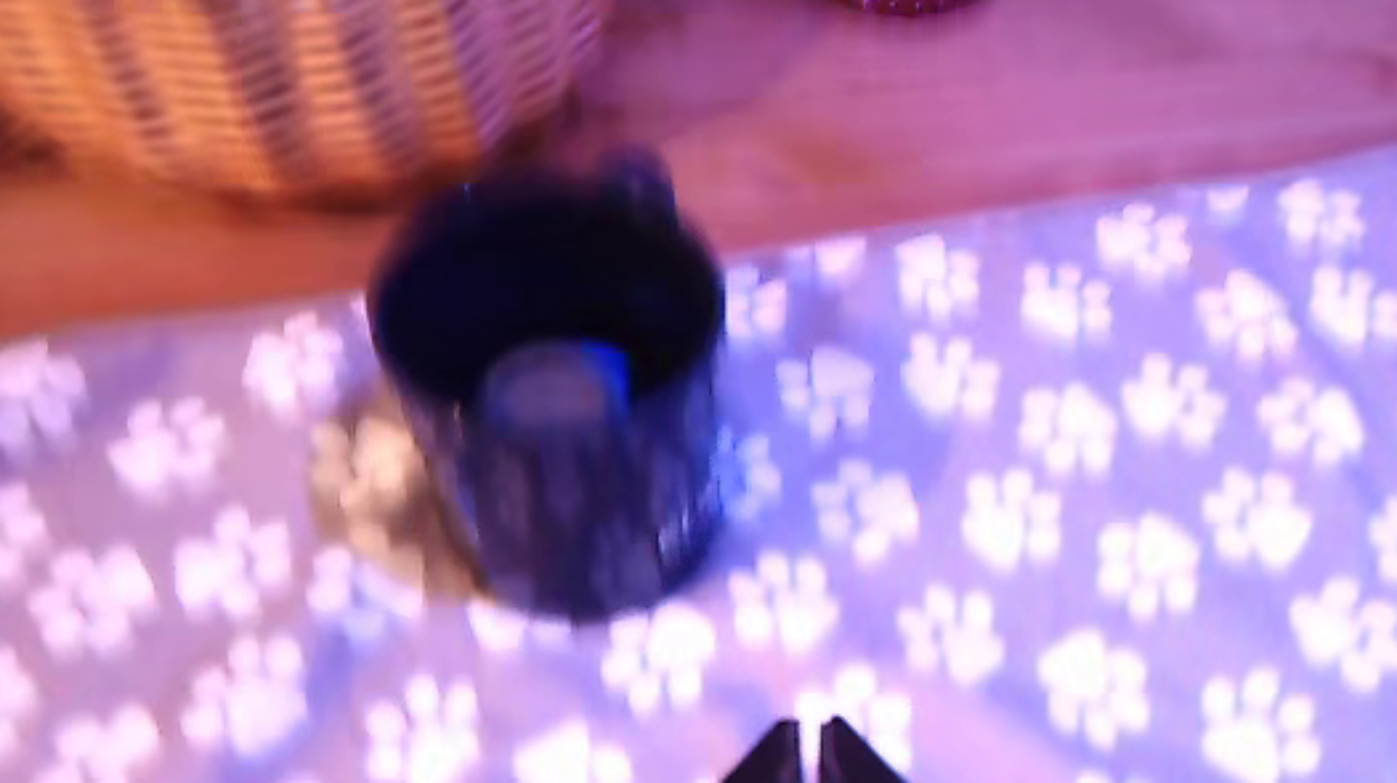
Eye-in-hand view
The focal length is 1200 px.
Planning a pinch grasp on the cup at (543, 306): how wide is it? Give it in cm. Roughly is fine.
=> 8 cm wide.
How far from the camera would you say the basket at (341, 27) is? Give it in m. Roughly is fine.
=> Somewhere near 0.34 m.
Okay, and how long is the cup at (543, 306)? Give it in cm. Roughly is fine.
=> I'd guess 12 cm.
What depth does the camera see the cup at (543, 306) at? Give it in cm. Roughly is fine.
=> 33 cm from the camera.
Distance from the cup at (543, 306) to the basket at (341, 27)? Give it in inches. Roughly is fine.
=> They're about 4 in apart.
